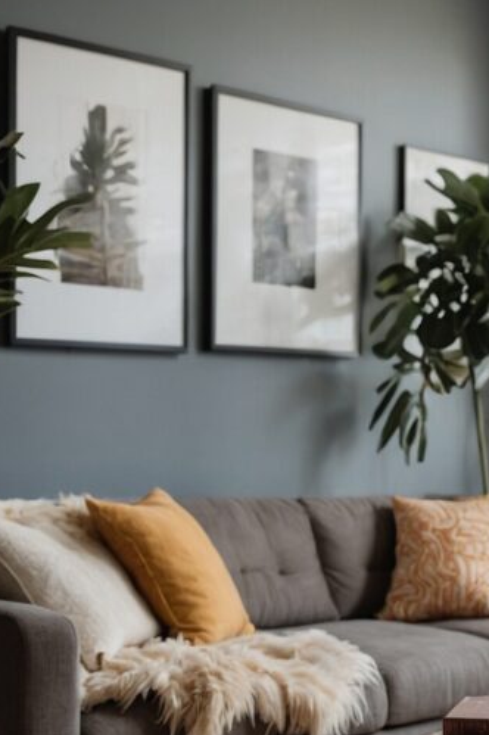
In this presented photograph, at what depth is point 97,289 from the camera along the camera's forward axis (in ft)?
12.2

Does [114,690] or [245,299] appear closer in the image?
[114,690]

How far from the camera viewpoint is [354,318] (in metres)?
4.38

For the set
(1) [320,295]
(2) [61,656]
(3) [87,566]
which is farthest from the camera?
(1) [320,295]

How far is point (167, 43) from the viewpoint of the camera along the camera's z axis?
3.97m

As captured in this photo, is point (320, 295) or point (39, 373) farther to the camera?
point (320, 295)

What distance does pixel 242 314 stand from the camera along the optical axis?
160 inches

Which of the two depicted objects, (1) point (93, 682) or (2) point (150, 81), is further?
(2) point (150, 81)

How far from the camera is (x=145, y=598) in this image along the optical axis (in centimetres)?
303

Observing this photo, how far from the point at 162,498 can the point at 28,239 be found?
3.01 ft

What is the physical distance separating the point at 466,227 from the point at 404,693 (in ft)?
5.71

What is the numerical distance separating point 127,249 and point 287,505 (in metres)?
0.86

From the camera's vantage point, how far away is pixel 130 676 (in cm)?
254

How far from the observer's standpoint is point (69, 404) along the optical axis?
12.0 feet

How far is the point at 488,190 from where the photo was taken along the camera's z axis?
436 cm

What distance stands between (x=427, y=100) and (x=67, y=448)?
6.41 ft

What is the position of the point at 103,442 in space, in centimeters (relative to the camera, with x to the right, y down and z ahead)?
(-39, 21, 372)

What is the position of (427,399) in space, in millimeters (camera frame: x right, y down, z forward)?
(651, 115, 4664)

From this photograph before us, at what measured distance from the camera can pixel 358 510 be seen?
12.9 feet

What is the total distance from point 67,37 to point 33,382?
3.09 feet

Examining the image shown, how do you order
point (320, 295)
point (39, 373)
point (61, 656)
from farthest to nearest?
point (320, 295) → point (39, 373) → point (61, 656)

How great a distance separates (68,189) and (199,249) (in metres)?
0.49

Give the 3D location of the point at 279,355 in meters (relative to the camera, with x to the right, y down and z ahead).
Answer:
(0.11, -0.04, 4.17)
